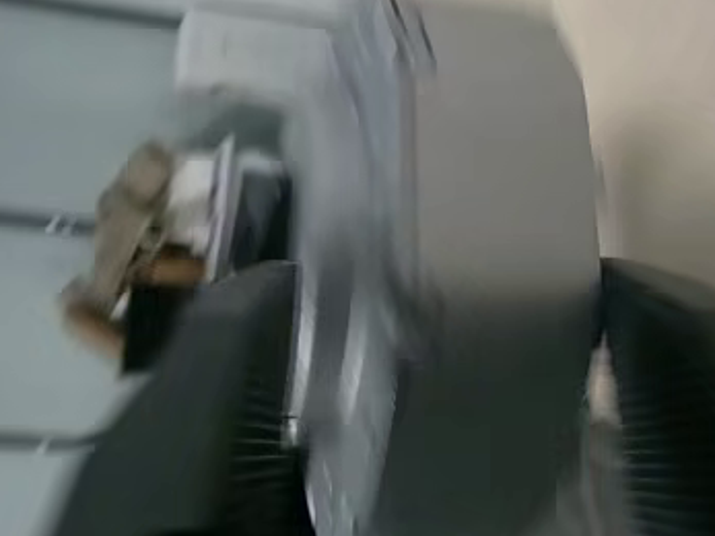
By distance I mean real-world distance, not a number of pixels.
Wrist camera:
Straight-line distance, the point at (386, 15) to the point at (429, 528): 64 mm.
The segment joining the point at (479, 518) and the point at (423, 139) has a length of 51 mm.
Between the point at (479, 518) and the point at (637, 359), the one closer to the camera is the point at (637, 359).
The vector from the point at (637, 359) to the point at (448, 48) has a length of 40 mm.
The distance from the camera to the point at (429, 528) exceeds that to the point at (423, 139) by 21 mm.
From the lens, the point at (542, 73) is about 92 mm away.
